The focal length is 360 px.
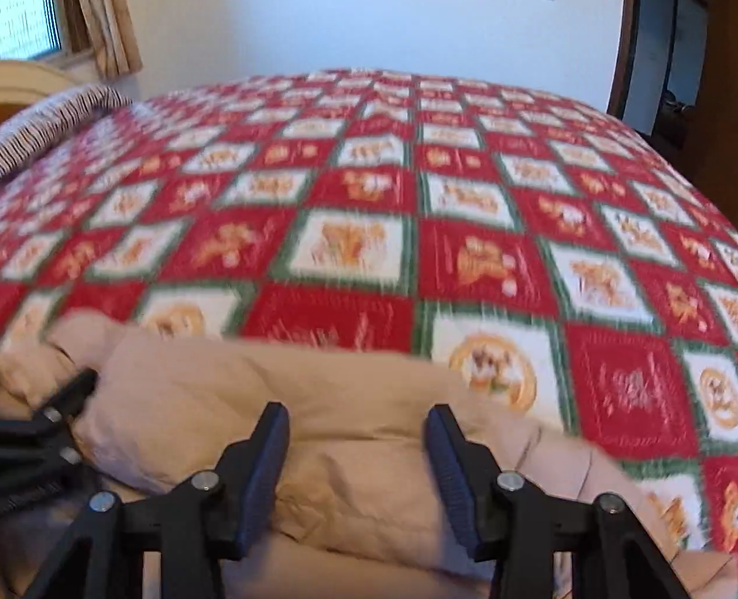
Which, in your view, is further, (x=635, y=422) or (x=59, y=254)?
(x=59, y=254)

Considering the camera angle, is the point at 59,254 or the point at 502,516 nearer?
the point at 502,516

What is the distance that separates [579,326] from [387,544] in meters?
0.187

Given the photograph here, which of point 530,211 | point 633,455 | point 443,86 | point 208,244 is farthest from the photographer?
point 443,86

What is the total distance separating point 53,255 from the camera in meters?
0.283

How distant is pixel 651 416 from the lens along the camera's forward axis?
15.8 centimetres

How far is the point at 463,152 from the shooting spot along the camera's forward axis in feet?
1.336

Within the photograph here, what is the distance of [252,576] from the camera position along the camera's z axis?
80 millimetres

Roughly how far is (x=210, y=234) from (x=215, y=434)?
0.683 ft

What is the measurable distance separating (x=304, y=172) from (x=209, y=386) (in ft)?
0.925

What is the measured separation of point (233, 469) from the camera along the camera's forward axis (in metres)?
0.079

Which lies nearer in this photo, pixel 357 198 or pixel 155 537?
pixel 155 537

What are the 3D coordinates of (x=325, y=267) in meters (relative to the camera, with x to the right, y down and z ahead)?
(-0.029, -0.022, 0.240)

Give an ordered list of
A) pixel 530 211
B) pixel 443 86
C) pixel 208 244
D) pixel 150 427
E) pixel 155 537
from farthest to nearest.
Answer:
pixel 443 86, pixel 530 211, pixel 208 244, pixel 150 427, pixel 155 537

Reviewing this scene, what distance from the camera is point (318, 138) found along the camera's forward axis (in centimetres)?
43.8

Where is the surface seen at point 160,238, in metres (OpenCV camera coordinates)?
(-0.189, -0.058, 0.284)

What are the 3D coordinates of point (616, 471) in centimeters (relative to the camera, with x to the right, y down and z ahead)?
(10.9, 7.2, 11.5)

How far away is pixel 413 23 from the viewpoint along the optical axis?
134.5 cm

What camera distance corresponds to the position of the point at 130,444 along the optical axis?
0.109m

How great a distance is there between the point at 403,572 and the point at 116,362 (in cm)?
15.6

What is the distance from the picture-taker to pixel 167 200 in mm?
339

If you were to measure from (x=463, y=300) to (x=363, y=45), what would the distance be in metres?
1.757

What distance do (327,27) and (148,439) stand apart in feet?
6.215
